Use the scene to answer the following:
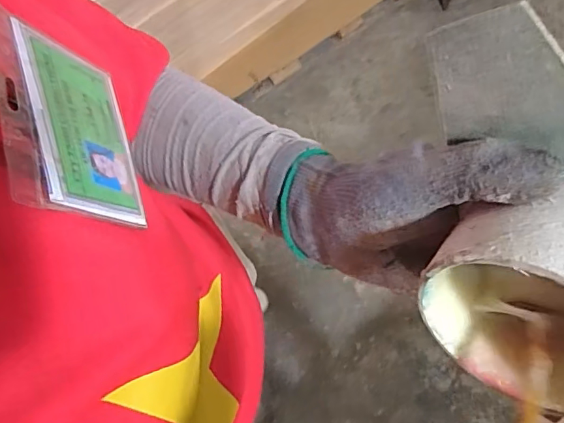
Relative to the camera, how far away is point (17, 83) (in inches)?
8.48

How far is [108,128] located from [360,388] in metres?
1.25

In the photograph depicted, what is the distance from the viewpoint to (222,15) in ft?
3.76

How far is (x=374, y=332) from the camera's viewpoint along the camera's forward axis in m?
1.36

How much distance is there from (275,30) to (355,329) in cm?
87.3

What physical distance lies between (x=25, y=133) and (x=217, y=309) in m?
0.22

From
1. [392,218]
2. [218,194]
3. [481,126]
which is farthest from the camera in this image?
[218,194]

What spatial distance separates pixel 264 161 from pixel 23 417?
16.4cm

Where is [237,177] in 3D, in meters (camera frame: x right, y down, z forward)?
(-0.025, -0.019, 0.288)

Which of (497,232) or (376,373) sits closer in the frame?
(497,232)

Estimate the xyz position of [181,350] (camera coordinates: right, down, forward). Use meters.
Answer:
(-0.054, 0.075, 0.266)

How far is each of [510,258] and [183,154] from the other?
0.707 ft

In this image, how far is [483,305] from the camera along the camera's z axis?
0.22 m

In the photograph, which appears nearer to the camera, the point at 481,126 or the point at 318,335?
the point at 481,126

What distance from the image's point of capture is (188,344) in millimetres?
273

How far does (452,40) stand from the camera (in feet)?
0.57

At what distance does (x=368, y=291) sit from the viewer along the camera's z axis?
1369 mm

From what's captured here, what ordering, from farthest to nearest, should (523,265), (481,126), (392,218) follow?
(392,218), (481,126), (523,265)

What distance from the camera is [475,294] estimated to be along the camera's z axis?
0.22 metres

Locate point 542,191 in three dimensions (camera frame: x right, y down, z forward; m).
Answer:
(0.087, -0.007, 0.166)

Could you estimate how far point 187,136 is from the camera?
0.31 metres

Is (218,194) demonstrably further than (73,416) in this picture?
Yes

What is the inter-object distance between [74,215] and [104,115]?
2.97 inches
